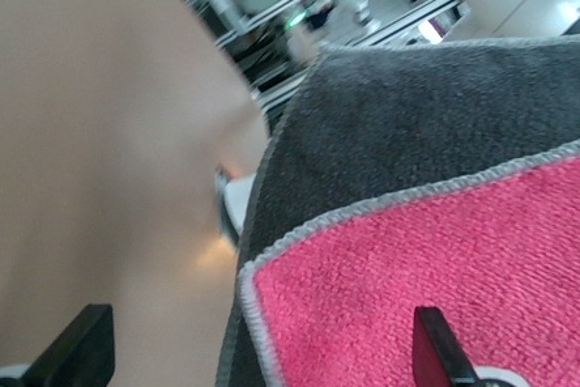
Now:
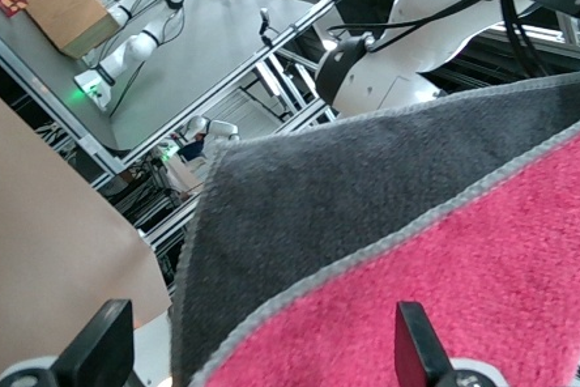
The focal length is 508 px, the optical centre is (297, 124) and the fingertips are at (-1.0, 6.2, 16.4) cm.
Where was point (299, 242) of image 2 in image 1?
[375, 159]
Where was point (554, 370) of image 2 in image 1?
out of view
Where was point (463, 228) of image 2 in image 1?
[547, 184]
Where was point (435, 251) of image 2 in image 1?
[510, 202]
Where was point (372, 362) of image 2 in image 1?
[420, 290]
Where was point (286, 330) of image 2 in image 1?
[341, 242]
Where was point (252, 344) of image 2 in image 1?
[305, 247]
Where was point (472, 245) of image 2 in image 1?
[554, 203]
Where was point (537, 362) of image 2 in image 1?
out of view
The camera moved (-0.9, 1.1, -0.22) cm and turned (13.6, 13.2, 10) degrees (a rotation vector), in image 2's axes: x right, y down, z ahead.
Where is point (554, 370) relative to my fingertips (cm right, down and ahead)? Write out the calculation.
In image 1: out of view, so can't triangulate
Estimated depth ≈ 17.2 cm
Right of the camera = (x - centre x) × depth / focal length = (554 - 297) × 17.2 / 508 = 8.7 cm
Down from the camera = (y - centre y) × depth / focal length = (370 - 124) × 17.2 / 508 = 8.3 cm
From the fingertips = (right, down, depth) - fingertips = (8.7, 8.3, 17.2) - (-1.0, 6.2, 16.4) = (9.7, 2.1, 0.8) cm
Between the fingers? no
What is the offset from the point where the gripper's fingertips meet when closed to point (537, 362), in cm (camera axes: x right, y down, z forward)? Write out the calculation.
In image 1: out of view, so can't triangulate
Estimated depth ≈ 17.4 cm
Right of the camera ≈ 8.3 cm
Down from the camera ≈ 8.3 cm
From the fingertips = (right, down, depth) - fingertips = (8.3, 8.3, 17.4) - (-1.0, 6.2, 16.4) = (9.3, 2.1, 1.0) cm
Between the fingers? no
